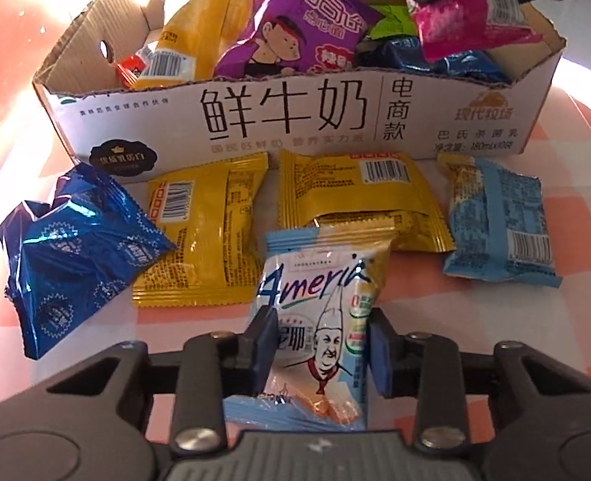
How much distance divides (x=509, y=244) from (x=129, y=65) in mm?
270

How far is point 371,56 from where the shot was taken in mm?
254

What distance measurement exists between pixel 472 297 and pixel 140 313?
16.5 cm

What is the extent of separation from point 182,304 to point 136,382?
0.107 m

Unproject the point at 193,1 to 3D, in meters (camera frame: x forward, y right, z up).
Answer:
(0.221, -0.065, 0.145)

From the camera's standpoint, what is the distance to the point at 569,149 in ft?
0.856

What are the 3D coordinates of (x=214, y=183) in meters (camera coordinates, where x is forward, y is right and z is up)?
(0.215, -0.043, 0.030)

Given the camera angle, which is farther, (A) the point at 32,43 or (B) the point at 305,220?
(A) the point at 32,43

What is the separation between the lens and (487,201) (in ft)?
0.669

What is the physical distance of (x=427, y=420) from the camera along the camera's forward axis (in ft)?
0.214

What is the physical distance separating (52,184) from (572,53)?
145.5cm

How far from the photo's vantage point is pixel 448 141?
0.226 m

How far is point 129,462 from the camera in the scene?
55mm

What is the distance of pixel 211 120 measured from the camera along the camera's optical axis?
0.203 metres

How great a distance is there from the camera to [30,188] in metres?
0.243

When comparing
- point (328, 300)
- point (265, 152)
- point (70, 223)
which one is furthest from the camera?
point (265, 152)

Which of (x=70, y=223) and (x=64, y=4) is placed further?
(x=64, y=4)

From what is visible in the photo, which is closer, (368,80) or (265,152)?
(368,80)

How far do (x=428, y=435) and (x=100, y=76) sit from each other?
0.908 feet

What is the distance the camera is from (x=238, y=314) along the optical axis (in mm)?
191

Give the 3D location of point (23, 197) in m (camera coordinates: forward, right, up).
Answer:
(0.239, -0.185, 0.027)

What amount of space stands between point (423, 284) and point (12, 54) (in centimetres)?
33.7

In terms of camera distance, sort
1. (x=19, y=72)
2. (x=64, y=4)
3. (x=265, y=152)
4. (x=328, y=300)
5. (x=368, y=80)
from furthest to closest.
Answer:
1. (x=64, y=4)
2. (x=19, y=72)
3. (x=265, y=152)
4. (x=368, y=80)
5. (x=328, y=300)
